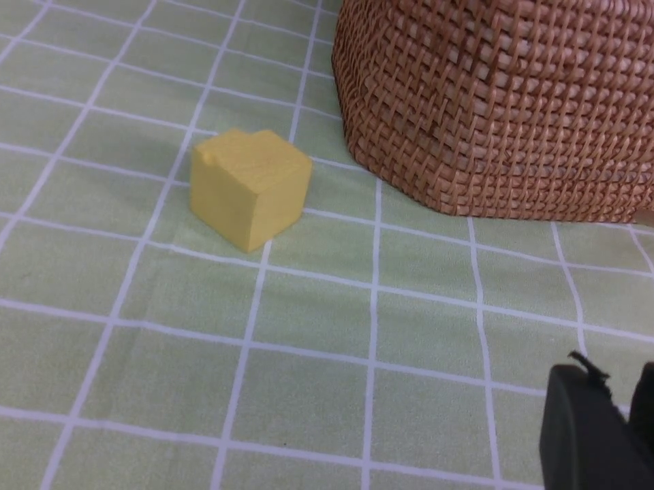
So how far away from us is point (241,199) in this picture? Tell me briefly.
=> 9.0 inches, roughly.
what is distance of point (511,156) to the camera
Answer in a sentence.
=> That's 10.6 inches.
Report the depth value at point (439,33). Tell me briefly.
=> 9.6 inches, roughly.
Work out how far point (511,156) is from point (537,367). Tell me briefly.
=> Best guess: 3.6 inches.
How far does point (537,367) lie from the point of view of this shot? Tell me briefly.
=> Roughly 9.7 inches from the viewpoint.
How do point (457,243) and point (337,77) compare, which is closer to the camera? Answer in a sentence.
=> That's point (457,243).
